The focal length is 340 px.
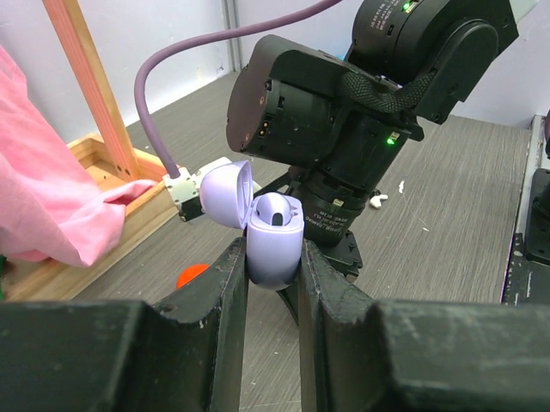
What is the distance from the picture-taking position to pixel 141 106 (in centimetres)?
22.3

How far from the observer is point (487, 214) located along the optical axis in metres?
0.452

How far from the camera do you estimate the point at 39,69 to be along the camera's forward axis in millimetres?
562

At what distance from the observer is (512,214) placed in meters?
0.450

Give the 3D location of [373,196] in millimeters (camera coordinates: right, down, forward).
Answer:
(141, -16, 484)

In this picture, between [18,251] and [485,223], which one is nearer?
[18,251]

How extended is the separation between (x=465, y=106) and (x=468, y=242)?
16.68 inches

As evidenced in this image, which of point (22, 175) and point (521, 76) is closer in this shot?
point (22, 175)

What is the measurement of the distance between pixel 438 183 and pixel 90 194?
50.0 centimetres

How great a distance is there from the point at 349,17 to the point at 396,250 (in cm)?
56.1

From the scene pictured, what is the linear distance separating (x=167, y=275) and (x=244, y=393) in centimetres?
16.6

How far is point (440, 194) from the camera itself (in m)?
0.488

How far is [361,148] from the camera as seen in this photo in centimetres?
21.7

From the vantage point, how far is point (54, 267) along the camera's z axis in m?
0.350

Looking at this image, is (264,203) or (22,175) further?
(22,175)

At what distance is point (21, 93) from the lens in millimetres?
404

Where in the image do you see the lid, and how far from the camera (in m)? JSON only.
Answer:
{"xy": [218, 196], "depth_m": 0.117}

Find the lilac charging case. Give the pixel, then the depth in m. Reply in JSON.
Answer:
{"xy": [275, 251], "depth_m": 0.113}

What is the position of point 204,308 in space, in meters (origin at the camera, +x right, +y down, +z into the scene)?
(-0.015, 0.022, 0.073)
